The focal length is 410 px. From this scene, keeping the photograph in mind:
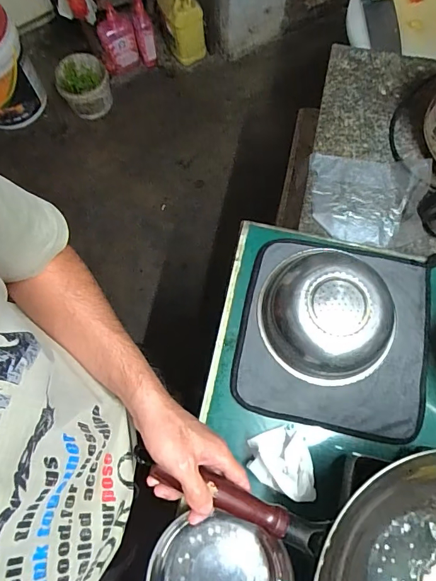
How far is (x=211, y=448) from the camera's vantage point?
41.2cm

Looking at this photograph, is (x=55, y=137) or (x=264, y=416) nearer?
(x=264, y=416)

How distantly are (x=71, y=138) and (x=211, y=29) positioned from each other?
75.7 cm

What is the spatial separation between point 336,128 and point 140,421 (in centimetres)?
66.7

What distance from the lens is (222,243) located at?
162.0 centimetres

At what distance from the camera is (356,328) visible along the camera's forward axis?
23.42 inches

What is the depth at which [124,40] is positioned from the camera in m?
1.702

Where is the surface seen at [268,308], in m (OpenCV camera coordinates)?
(0.082, 0.029, 0.668)

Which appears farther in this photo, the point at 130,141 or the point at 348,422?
the point at 130,141

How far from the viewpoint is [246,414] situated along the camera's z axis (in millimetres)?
634

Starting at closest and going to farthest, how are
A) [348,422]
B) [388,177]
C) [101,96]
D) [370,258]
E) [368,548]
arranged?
[368,548] → [348,422] → [370,258] → [388,177] → [101,96]

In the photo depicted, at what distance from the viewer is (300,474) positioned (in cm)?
57.8

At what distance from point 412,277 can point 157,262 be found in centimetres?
107.7

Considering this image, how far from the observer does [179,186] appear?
5.676ft

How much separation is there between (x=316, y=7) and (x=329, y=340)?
1.717 m

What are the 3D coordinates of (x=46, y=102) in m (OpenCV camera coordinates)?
(-0.733, -0.806, 1.771)

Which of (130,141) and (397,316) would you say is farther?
(130,141)

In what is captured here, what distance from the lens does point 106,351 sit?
424mm

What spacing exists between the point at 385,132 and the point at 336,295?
401mm

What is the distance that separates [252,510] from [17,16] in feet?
6.710

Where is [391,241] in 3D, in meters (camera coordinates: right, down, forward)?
(0.308, -0.087, 0.733)

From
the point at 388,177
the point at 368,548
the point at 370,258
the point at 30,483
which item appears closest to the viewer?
the point at 30,483

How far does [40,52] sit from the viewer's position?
2048 millimetres
